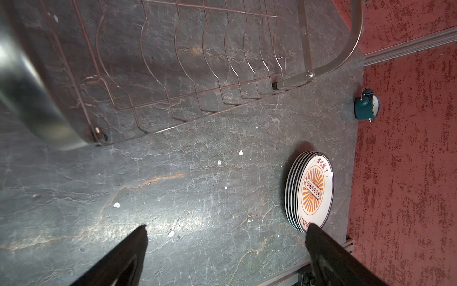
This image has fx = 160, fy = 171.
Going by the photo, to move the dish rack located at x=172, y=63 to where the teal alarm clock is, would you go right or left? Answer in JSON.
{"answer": "right"}
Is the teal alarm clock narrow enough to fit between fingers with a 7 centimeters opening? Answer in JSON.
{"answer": false}
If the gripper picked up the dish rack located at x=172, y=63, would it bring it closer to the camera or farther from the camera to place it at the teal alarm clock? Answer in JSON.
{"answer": "farther"}
